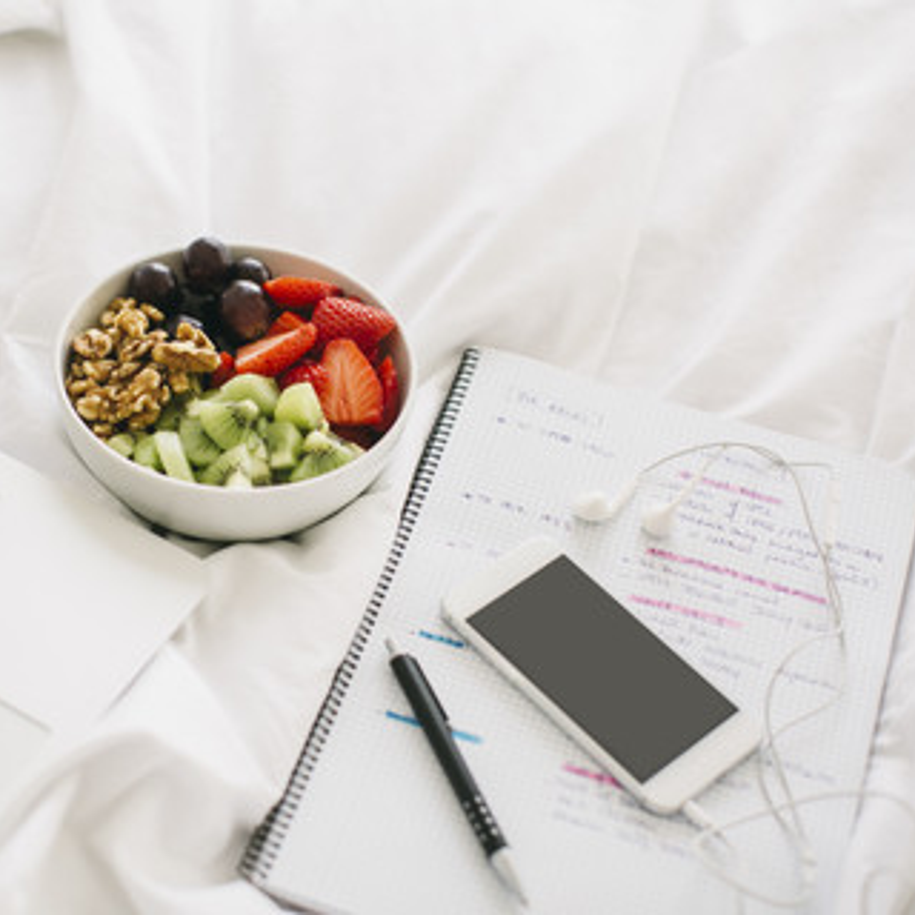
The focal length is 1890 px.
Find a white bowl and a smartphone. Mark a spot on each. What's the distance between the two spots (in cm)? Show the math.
White bowl: at (215, 498), depth ≈ 72.7 cm
Smartphone: at (601, 676), depth ≈ 73.3 cm
Gap in the image plane ≈ 16.5 cm
Depth gap = 73.3 - 72.7 = 0.6 cm
Total distance = √(gap in the image plane² + depth gap²) = √(16.5² + 0.6²) = 16.5 cm
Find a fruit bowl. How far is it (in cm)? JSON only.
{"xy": [247, 487], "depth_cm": 73.2}
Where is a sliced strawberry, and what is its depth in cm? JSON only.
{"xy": [350, 387], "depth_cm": 76.2}
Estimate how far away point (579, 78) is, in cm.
90.3
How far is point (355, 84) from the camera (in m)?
0.917
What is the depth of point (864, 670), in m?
0.751
